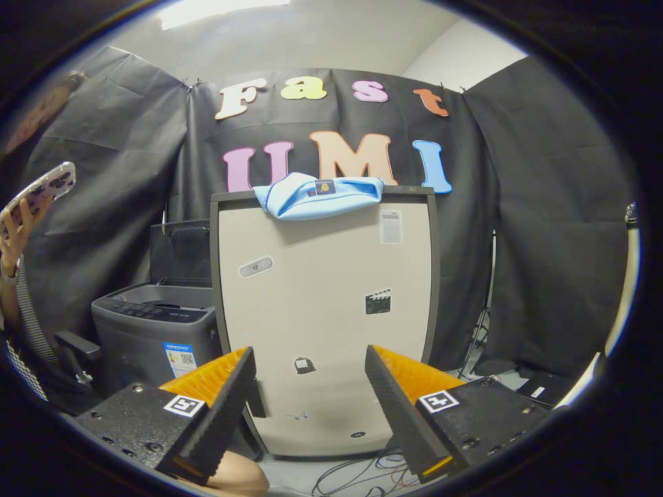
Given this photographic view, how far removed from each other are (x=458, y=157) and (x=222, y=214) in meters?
1.06

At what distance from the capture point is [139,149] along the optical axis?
0.55m

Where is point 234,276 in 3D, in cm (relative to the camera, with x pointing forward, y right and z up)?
(32.1, -14.8, -4.8)

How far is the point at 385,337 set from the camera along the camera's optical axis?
0.35m

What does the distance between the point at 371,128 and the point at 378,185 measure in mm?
726

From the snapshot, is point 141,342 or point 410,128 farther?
point 410,128

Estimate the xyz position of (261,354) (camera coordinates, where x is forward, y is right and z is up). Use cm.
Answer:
(32.2, -11.3, -20.0)

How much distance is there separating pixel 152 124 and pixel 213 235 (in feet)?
2.88

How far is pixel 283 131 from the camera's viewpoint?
2.698 feet

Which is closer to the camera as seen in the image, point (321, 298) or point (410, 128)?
point (321, 298)

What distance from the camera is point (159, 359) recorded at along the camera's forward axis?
0.961 feet

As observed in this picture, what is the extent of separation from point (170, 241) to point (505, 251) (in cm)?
138.9

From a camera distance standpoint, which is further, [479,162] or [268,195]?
[479,162]

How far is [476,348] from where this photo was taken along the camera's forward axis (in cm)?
98.2

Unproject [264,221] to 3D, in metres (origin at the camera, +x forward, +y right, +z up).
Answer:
(0.327, -0.100, 0.046)

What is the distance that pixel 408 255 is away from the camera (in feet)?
1.18

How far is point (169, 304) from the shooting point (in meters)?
0.56

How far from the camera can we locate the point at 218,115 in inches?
31.62

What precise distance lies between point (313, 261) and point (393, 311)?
0.16 meters

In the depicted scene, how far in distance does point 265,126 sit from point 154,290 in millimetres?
862

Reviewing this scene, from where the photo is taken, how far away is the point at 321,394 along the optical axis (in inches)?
12.98
